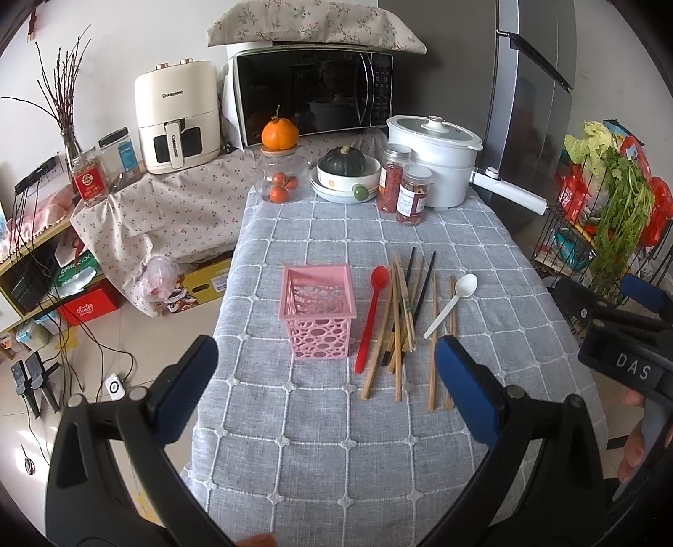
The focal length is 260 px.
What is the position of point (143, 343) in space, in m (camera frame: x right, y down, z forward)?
(-0.572, 0.247, 0.642)

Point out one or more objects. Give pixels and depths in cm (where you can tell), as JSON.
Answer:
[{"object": "pink basket", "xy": [319, 312]}, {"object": "chopsticks", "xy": [400, 324], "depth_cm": 34.3}]

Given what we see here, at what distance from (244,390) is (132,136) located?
701 millimetres

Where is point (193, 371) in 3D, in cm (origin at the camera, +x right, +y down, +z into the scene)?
(-4.8, 3.9, 8.0)

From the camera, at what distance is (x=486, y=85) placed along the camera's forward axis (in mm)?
490

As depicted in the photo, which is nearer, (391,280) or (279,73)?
(391,280)

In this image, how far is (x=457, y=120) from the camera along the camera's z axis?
64.3 centimetres

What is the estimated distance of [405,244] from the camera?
1.559 ft

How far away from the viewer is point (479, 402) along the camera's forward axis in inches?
2.57

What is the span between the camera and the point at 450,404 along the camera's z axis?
0.252m

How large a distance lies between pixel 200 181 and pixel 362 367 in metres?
0.596

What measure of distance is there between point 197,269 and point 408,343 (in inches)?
24.47

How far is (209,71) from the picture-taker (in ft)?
1.537

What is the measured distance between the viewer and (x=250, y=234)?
50.2 centimetres

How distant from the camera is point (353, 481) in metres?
0.196

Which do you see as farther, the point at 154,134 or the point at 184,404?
the point at 154,134

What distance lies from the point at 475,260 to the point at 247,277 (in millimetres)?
420

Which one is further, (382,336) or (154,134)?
(154,134)
